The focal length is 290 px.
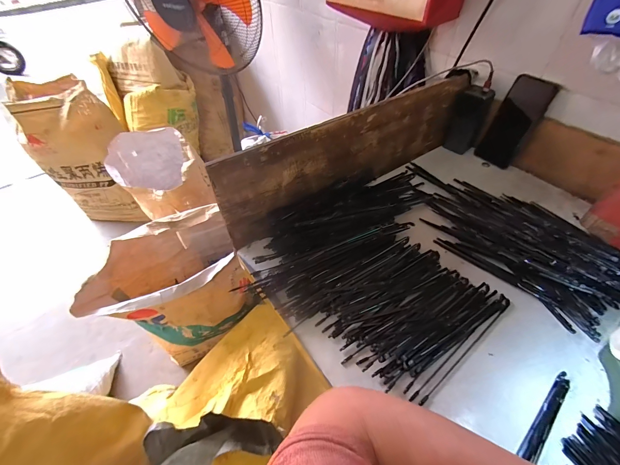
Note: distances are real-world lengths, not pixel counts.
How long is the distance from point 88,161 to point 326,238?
128.9 cm

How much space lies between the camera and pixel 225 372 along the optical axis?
1.987ft

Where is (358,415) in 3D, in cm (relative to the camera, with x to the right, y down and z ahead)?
(3.9, 14.7, 23.3)

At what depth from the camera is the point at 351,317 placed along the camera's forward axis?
39.8 cm

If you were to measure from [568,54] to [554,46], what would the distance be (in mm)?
36

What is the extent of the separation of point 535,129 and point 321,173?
436 mm

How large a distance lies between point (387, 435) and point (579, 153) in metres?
0.604

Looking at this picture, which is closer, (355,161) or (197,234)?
(355,161)

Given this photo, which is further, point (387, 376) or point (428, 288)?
point (428, 288)

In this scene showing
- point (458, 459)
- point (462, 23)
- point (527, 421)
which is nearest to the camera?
point (458, 459)

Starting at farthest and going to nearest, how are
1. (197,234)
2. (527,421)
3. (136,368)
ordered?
(136,368) → (197,234) → (527,421)

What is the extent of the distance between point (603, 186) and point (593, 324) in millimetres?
289

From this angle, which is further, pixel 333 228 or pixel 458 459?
pixel 333 228

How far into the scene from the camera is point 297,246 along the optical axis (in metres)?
0.486

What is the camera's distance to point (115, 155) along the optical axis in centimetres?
98.2

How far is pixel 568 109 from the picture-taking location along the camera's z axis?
1.703ft

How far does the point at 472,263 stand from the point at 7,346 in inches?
71.71

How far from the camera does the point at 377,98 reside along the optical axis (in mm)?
754

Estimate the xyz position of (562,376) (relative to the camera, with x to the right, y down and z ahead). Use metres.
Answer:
(0.298, 0.169, 0.342)

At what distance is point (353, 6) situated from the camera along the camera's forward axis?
24.74 inches

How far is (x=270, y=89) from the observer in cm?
134.1

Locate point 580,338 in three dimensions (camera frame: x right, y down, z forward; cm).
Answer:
(34.7, 13.6, 37.3)

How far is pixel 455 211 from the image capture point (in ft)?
1.720
